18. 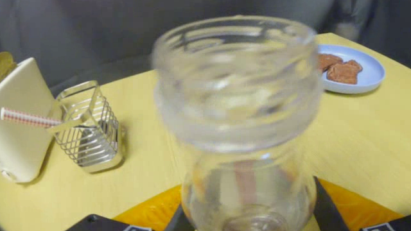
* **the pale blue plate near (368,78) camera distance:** 31.7 centimeters
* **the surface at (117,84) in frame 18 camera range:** 44.4 centimeters
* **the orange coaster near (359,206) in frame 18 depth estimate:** 8.2 centimeters
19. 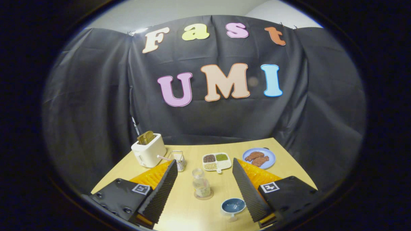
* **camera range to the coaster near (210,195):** 33.9 centimeters
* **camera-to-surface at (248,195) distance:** 6.8 centimeters
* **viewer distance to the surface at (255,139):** 85.7 centimeters
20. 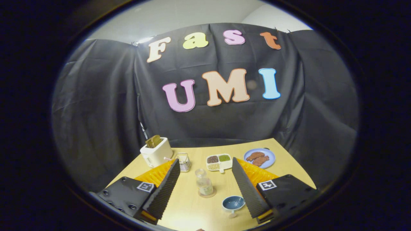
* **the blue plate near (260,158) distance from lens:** 52.9 centimeters
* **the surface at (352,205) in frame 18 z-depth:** 8.5 centimeters
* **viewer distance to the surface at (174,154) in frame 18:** 26.3 centimeters
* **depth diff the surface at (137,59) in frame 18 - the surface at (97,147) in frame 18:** 36.7 centimeters
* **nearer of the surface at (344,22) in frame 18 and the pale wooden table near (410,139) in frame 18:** The pale wooden table near (410,139) in frame 18
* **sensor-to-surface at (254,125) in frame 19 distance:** 83.7 centimeters
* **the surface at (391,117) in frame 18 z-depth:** 23.6 centimeters
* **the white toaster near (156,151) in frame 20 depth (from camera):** 52.3 centimeters
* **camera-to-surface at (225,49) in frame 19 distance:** 71.4 centimeters
